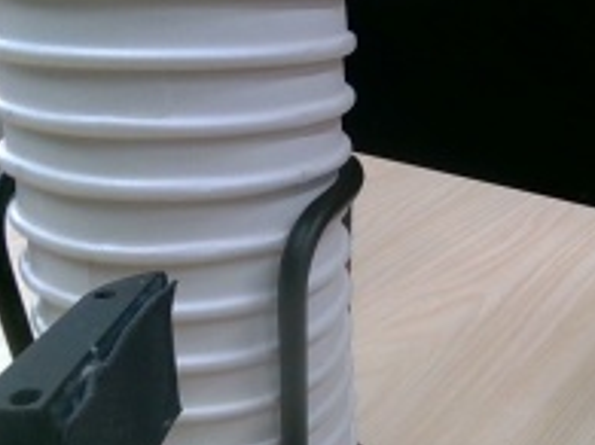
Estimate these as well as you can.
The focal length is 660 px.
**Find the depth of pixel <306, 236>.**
about 14.7 cm

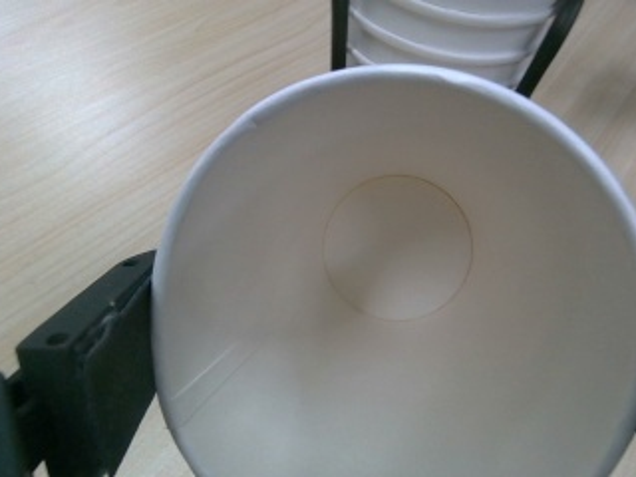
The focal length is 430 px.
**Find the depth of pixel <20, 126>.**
about 26.3 cm

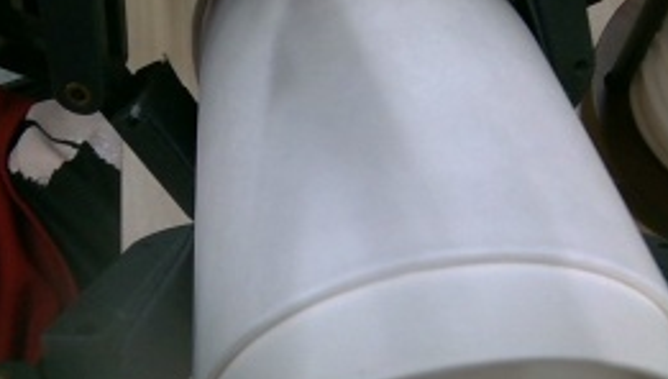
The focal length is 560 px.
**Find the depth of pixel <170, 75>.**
about 11.9 cm

